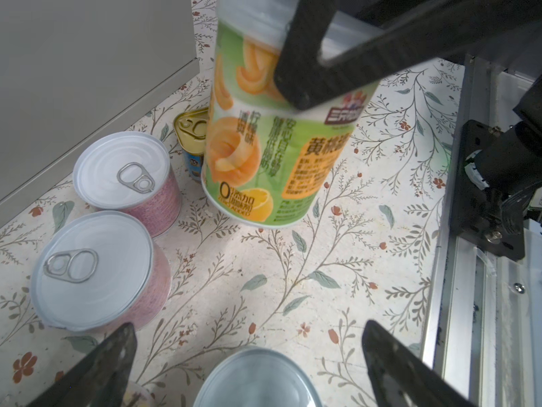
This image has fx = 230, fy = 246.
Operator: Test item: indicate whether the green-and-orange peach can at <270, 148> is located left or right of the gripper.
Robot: Right
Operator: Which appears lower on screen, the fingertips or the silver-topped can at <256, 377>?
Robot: The silver-topped can at <256, 377>
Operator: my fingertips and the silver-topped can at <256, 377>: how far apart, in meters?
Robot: 0.056 meters
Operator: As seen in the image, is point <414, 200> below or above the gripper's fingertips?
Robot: Above
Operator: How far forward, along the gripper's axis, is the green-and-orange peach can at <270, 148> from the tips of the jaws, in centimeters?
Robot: 3.4 centimeters
